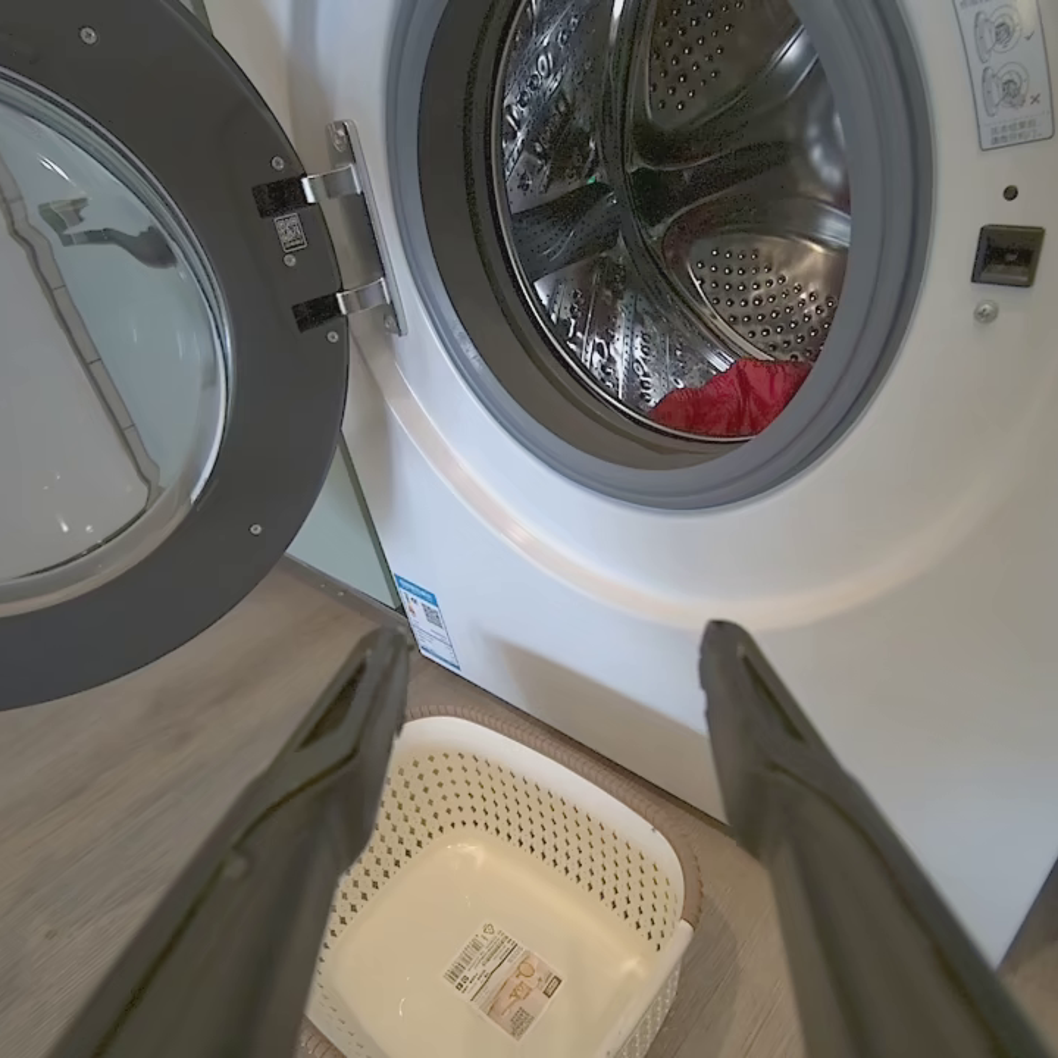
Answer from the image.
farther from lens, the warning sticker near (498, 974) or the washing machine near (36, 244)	The warning sticker.
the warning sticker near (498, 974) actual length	0.08m.
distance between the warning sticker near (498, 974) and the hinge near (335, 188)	0.57m.
